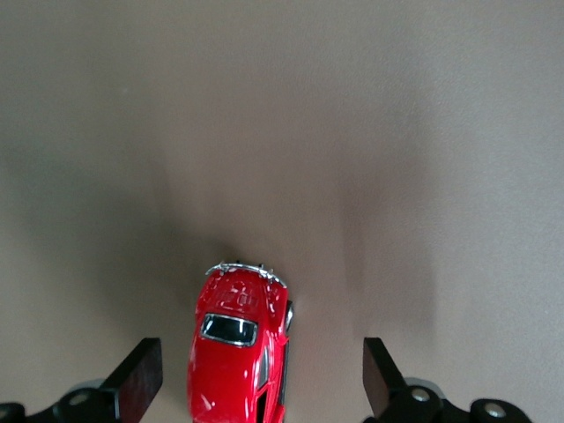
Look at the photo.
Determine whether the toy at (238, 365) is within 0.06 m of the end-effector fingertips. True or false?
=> True.
